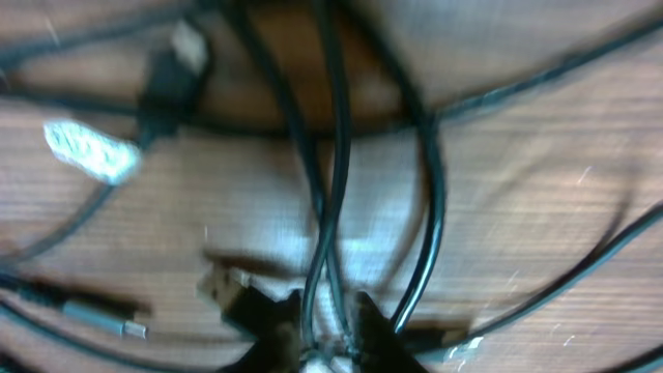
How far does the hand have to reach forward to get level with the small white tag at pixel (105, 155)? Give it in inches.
0.4
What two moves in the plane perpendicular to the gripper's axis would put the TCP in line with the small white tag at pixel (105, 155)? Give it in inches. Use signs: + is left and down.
[2.3, -1.6]
